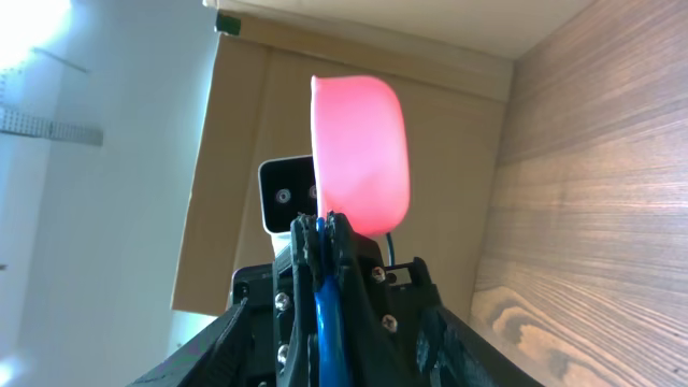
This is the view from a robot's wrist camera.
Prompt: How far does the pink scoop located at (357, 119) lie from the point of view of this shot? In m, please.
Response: 0.128

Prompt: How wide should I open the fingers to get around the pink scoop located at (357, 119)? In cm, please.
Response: 3.3

